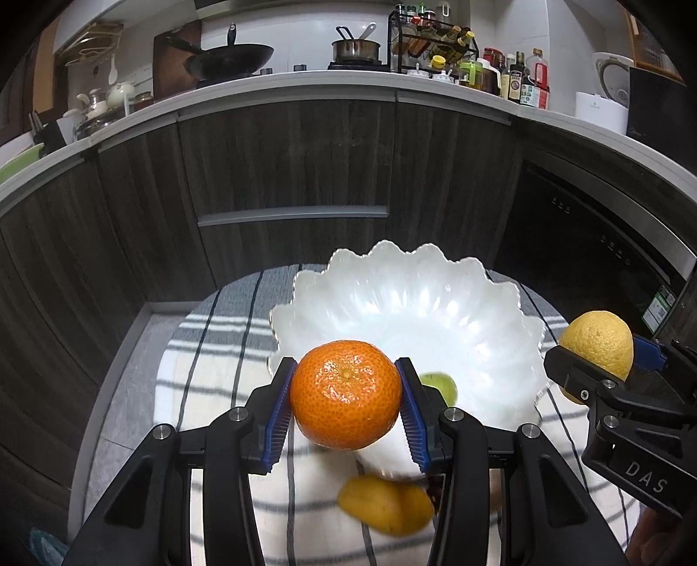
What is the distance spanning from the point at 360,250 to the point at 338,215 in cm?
14.2

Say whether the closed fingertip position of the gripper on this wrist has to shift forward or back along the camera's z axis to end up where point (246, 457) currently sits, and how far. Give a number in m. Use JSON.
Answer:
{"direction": "back", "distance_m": 0.072}

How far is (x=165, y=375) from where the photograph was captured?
0.838ft

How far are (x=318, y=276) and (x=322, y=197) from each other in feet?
1.57

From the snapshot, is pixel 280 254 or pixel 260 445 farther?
pixel 280 254

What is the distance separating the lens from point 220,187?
2.159ft

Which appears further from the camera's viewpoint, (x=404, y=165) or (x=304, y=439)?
(x=404, y=165)

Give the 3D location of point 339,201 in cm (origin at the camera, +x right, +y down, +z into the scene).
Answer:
(-1.8, -26.5, 72.4)

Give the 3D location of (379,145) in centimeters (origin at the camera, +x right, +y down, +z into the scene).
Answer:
(8.9, -39.2, 61.8)

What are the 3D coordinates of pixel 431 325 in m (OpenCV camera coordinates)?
(0.107, 0.037, 0.324)

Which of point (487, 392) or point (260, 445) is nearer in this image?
point (260, 445)

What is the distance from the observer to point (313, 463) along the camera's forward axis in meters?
0.20

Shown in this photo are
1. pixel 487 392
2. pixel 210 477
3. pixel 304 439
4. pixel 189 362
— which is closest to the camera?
pixel 210 477

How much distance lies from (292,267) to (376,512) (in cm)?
35.9

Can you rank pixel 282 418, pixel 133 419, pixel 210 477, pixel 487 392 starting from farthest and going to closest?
pixel 133 419
pixel 487 392
pixel 282 418
pixel 210 477

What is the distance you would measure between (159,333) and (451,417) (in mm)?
1153

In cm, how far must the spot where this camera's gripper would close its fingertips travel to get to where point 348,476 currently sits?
13.5

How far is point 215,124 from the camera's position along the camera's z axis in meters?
0.54

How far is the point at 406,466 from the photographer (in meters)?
0.16

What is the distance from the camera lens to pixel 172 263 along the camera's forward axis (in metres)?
0.80

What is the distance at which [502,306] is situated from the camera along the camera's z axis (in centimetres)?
28.2

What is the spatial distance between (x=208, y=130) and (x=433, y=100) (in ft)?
1.95

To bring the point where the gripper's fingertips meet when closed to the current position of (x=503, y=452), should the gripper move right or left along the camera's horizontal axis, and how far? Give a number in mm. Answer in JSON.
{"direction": "right", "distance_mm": 47}

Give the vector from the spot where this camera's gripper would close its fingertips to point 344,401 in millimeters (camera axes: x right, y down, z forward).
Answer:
(0, 1, -45)

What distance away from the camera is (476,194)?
2.321ft

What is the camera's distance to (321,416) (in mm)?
84

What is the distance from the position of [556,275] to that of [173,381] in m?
0.80
